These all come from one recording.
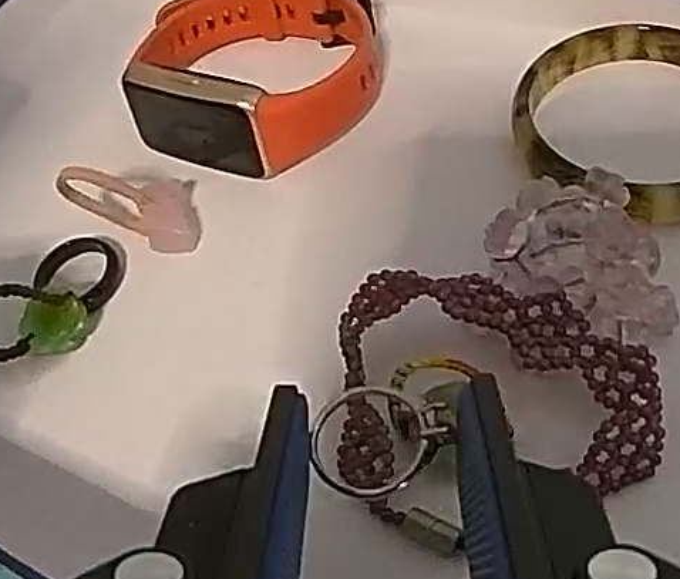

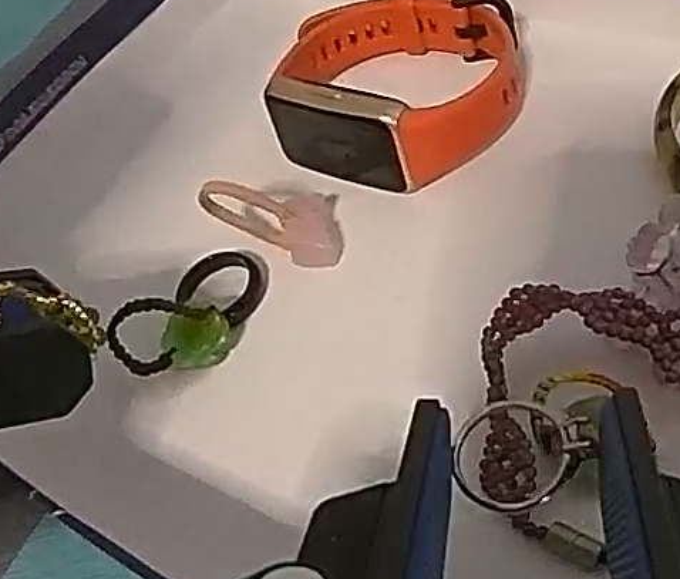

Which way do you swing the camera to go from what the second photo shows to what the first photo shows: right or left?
Right.
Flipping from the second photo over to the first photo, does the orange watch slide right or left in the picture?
Left.
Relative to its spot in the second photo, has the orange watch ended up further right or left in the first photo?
Left.
